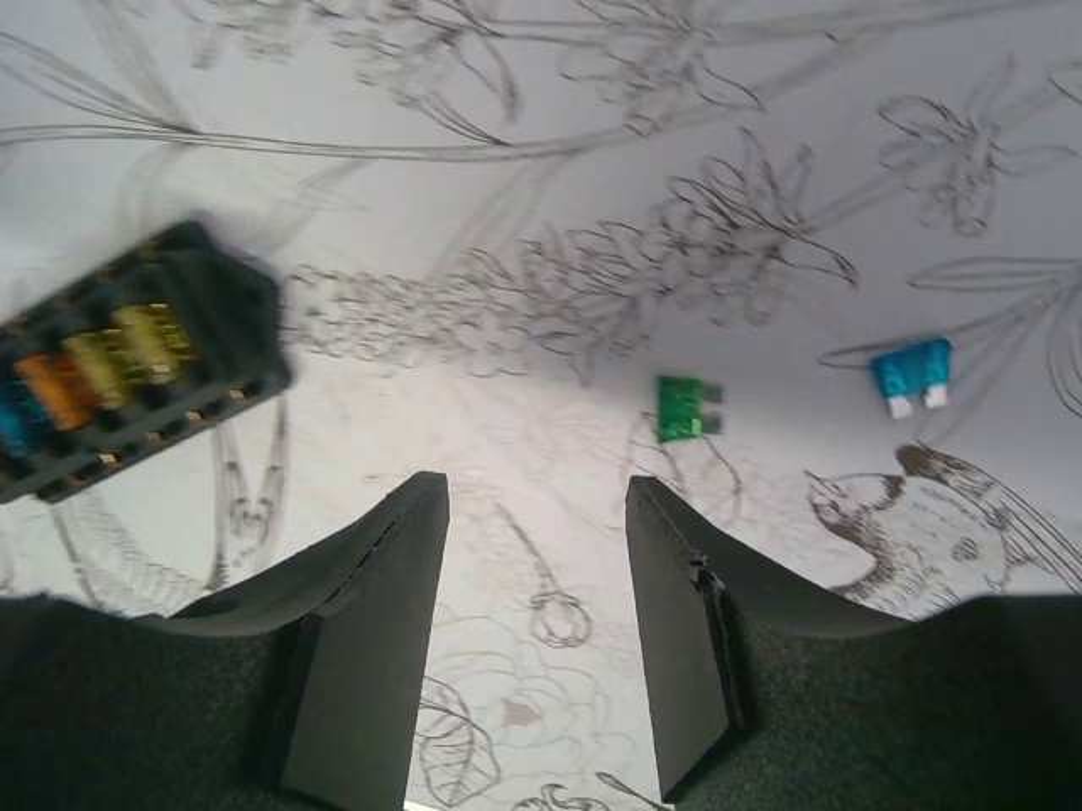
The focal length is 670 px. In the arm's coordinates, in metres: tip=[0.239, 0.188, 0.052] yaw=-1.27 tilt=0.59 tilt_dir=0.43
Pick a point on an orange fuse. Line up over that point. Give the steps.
Orange fuse: at (54, 379)
Going straight down, the gripper lands at: (540, 426)
Error right in the image ~ -0.117 m
Error up in the image ~ 0.021 m
Image right, in the arm's axes = (cos(yaw), sin(yaw)) = (cos(-1.27), sin(-1.27)) = (0.296, -0.955)
Image up, in the arm's axes = (-sin(yaw), cos(yaw)) = (0.955, 0.296)
Move = error right * image right + error up * image up = -0.117 * (0.296, -0.955) + 0.021 * (0.955, 0.296) = (-0.015, 0.118) m
Target = tip + move = (0.239, 0.188) + (-0.015, 0.118) = (0.224, 0.306) m
Length of the move = sqrt((-0.015)**2 + 0.118**2) = 0.119 m
Lined up before the move (within 0.02 m)? 0.119 >= 0.02, so no
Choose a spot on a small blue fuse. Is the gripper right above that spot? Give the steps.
Small blue fuse: at (910, 370)
Going straight down, the gripper lands at: (540, 426)
Error right in the image ~ 0.098 m
Error up in the image ~ 0.020 m
Image right, in the arm's axes = (cos(yaw), sin(yaw)) = (cos(-1.27), sin(-1.27)) = (0.296, -0.955)
Image up, in the arm's axes = (-sin(yaw), cos(yaw)) = (0.955, 0.296)
Move = error right * image right + error up * image up = 0.098 * (0.296, -0.955) + 0.020 * (0.955, 0.296) = (0.048, -0.088) m
Target = tip + move = (0.239, 0.188) + (0.048, -0.088) = (0.287, 0.100) m
Length of the move = sqrt(0.048**2 + (-0.088)**2) = 0.100 m
Lined up (within 0.02 m)? 0.100 >= 0.02, so no
